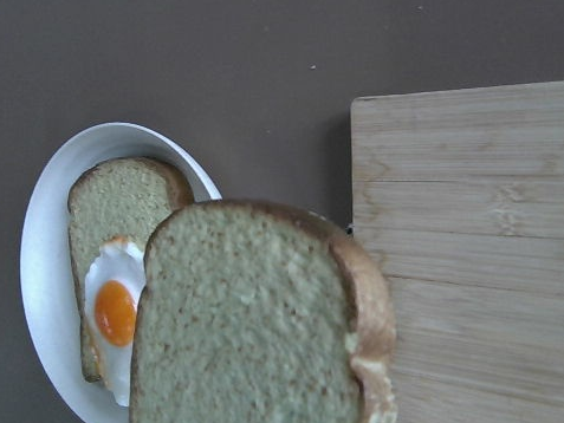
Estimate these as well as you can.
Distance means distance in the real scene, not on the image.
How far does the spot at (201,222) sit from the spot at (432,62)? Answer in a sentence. The spot at (432,62) and the spot at (201,222) are 15.3 cm apart.
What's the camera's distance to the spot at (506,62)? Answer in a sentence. Relative to the camera, the spot at (506,62) sits at a depth of 24.2 cm.
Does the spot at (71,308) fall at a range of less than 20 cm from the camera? no
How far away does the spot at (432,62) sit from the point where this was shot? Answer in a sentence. The z-distance from the camera to the spot at (432,62) is 26.0 cm.
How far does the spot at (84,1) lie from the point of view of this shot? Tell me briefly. The spot at (84,1) is at a depth of 39.2 cm.
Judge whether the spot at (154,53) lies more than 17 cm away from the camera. yes
